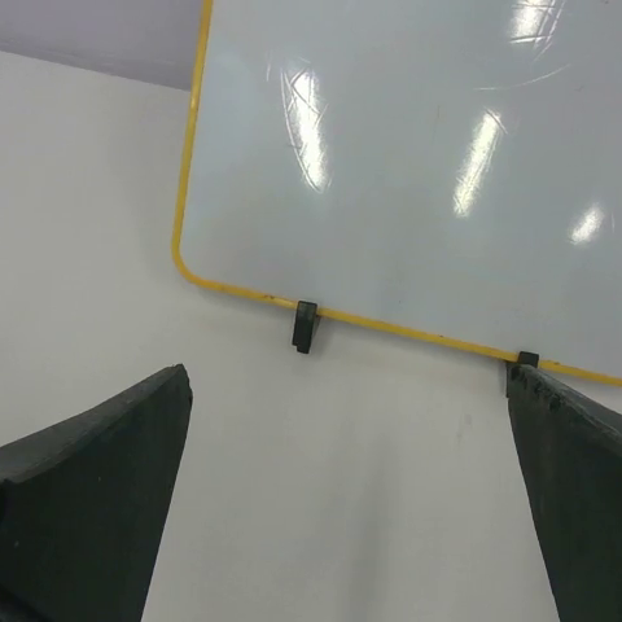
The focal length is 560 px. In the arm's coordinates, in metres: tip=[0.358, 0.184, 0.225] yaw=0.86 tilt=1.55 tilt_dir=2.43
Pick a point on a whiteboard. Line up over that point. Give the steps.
Whiteboard: pixel (464, 161)
Where the gripper would land: (307, 572)
Error right in the image ≈ 0.081 m
Error up in the image ≈ 0.215 m
Image right, in the arm's axes = (cos(yaw), sin(yaw)) = (cos(0.86), sin(0.86)) = (0.652, 0.758)
Image up, in the arm's axes = (-sin(yaw), cos(yaw)) = (-0.758, 0.652)
Move = error right × image right + error up × image up = 0.081 × (0.652, 0.758) + 0.215 × (-0.758, 0.652) = (-0.110, 0.202) m
New position = tip + move = (0.358, 0.184) + (-0.110, 0.202) = (0.248, 0.386) m
Distance to move = √((-0.110)² + 0.202²) = 0.230 m
Already lined up (within 0.02 m)? 0.230 ≥ 0.02, so no
